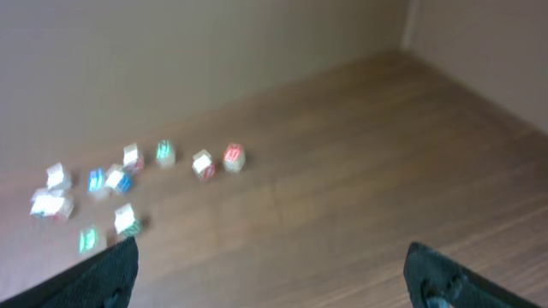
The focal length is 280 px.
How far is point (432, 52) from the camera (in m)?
0.675
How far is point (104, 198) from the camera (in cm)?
55.6
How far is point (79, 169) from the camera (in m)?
0.633
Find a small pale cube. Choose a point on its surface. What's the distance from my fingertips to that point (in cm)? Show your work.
Where the fingertips would meet: pixel (270, 255), depth ≈ 9.5 cm
Small pale cube: pixel (164, 150), depth ≈ 57.9 cm
Ahead = object depth - fingertip depth = 57.9 - 9.5 = 48.4 cm
Right of the fingertips ≈ -22.2 cm
Down from the fingertips ≈ -4.1 cm
Straight-line distance = sqrt(ahead^2 + right^2 + down^2) = sqrt(48.4^2 + (-22.2)^2 + (-4.1)^2) = 53.4 cm
